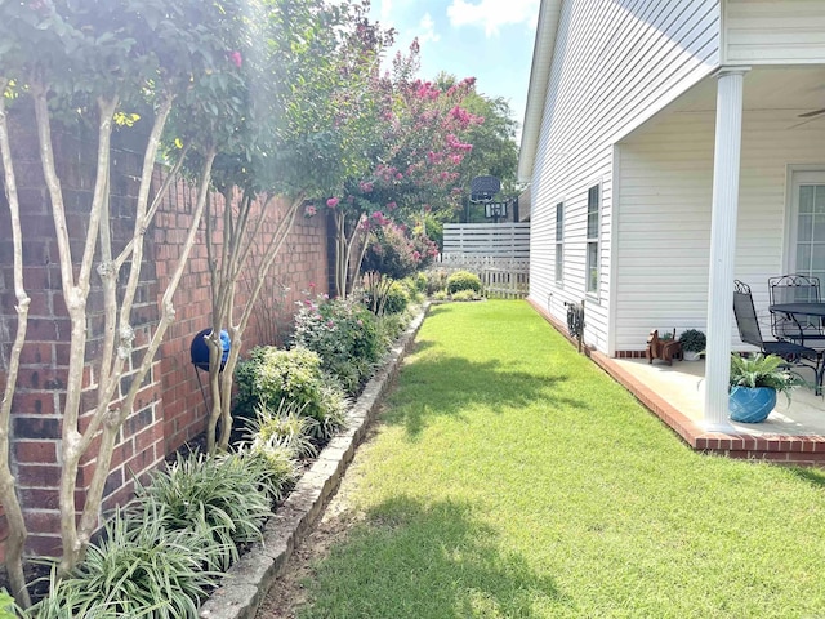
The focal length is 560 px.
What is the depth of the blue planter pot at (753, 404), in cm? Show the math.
Opposite edges: (728, 404), (776, 404)
Real span ≈ 35.9 cm
Span in pixels = 776 − 728 = 48 px
Depth = focal length × real span / span in pixels = 560 × 35.9 / 48 = 418.8 cm
